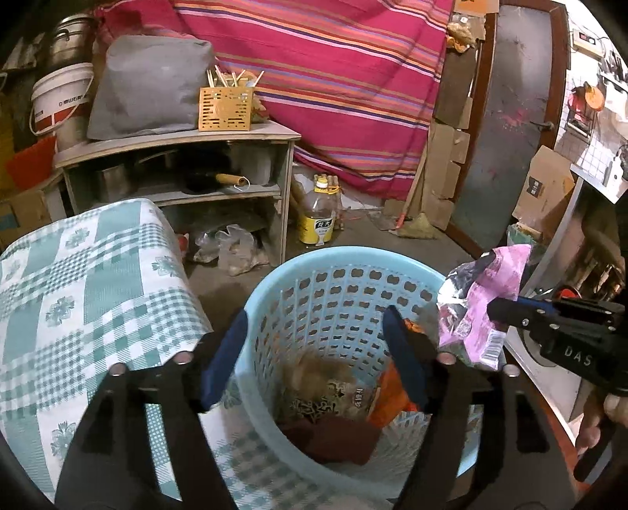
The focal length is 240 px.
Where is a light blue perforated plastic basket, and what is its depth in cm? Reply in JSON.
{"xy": [324, 301], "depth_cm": 29.2}
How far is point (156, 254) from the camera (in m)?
0.240
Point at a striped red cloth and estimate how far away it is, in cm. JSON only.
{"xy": [352, 77], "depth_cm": 89.7}
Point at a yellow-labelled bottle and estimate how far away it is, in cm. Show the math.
Location: (317, 216)
Opposite edges: (313, 244), (323, 176)
Span in the image = sqrt((323 - 313)^2 + (244 - 176)^2) = 69 px
Real span ≈ 30.4 cm
Depth = focal length * real span / span in the image = 240 * 30.4 / 69 = 105.7 cm
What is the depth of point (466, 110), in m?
1.112
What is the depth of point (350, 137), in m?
1.095
